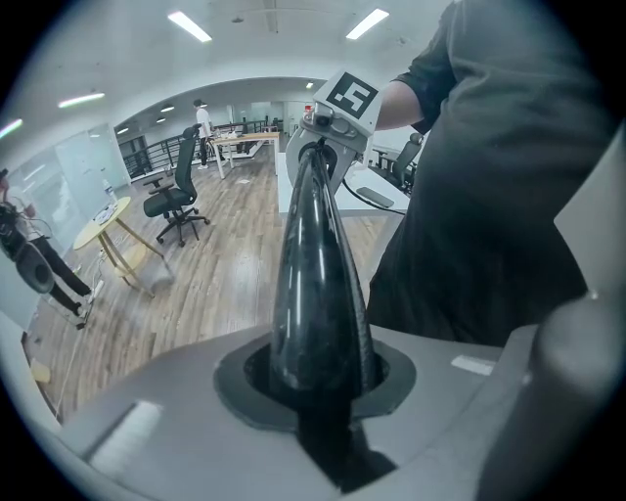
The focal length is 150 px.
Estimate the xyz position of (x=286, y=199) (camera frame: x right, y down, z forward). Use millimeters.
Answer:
(-85, -161, 481)

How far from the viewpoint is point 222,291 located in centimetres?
99.2

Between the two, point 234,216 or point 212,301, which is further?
point 234,216

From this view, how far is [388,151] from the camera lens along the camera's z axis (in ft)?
7.03

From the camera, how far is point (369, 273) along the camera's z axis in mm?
948

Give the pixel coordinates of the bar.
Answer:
(318,285)

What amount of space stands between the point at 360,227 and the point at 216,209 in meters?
1.82

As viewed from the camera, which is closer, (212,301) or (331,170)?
(331,170)

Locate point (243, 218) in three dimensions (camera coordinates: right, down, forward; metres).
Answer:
(-0.797, -0.327, 1.618)

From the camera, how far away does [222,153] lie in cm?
347.2

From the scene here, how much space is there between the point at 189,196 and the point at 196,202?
2.551ft

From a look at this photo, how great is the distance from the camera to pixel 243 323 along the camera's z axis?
0.85 meters

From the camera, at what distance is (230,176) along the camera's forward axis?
8.369 feet

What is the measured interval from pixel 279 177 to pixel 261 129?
517.4 centimetres

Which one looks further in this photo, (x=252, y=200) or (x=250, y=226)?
(x=252, y=200)

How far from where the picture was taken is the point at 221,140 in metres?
1.96

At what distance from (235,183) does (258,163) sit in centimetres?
117.0

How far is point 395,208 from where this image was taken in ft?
1.59
